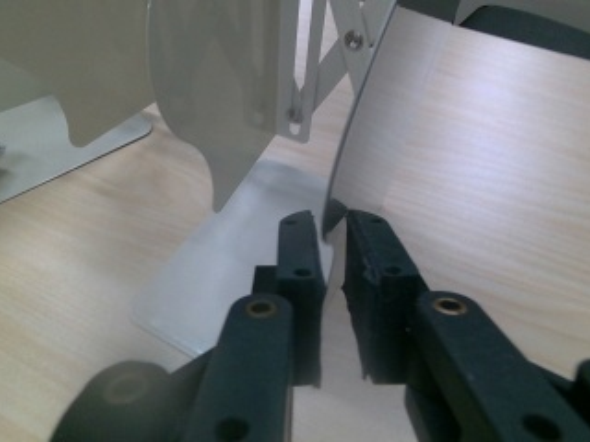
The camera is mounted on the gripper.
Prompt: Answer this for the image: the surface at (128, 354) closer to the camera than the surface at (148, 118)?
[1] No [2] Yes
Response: 2

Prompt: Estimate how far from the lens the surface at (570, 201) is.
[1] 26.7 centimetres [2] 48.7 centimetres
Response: 1

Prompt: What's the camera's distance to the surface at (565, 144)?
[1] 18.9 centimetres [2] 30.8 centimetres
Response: 2

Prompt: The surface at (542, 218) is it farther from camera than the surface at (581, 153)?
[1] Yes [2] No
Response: 2

